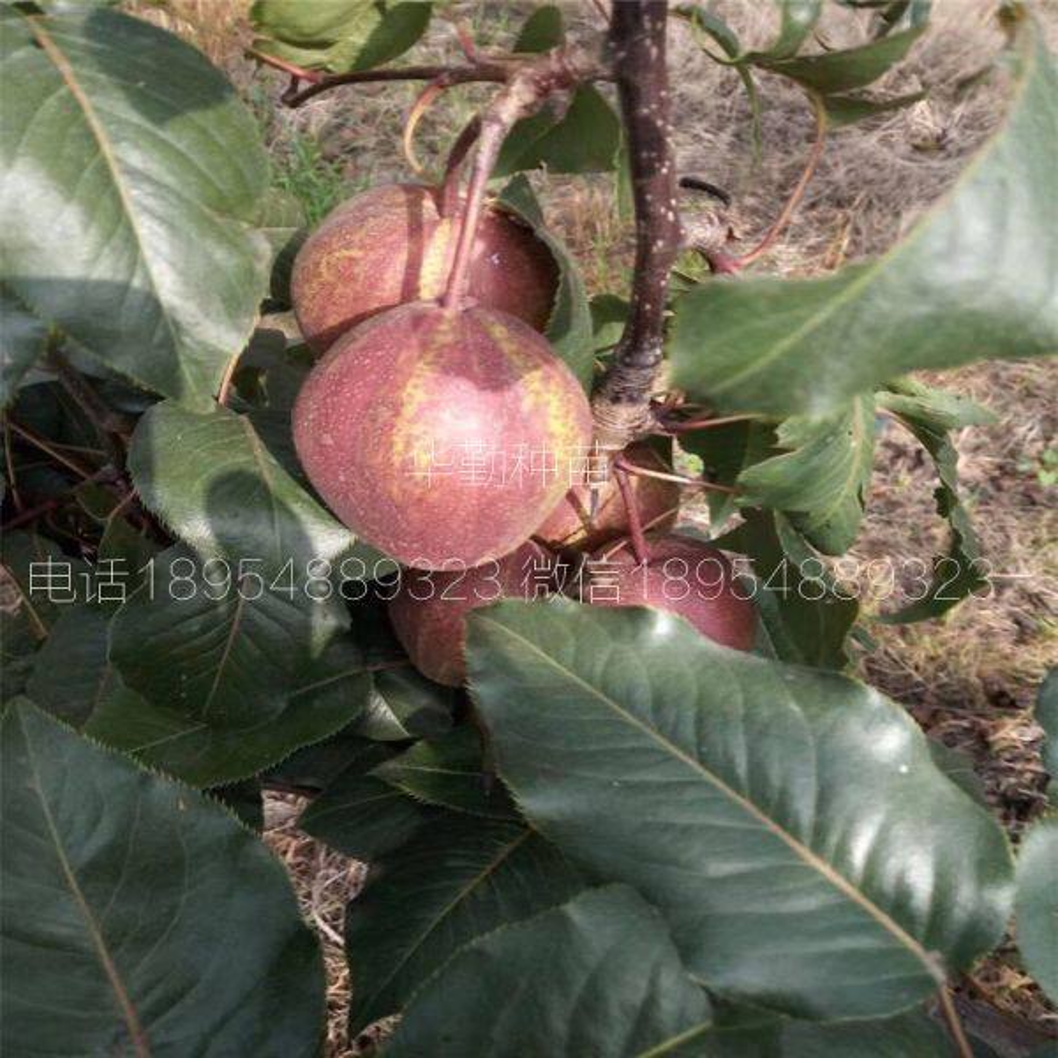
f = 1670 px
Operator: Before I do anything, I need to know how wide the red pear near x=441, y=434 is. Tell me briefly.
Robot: The red pear near x=441, y=434 is roughly 0.068 meters across.
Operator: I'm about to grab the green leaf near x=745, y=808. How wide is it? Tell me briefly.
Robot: The green leaf near x=745, y=808 has a width of 0.065 meters.
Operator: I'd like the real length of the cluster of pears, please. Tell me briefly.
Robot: The longest side of the cluster of pears is approximately 0.141 meters.
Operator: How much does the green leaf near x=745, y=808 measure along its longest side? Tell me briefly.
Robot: Measured along its longest side, the green leaf near x=745, y=808 is about 0.134 meters.
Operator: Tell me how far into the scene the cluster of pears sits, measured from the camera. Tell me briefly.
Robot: The cluster of pears appears at a camera distance of 0.380 meters.
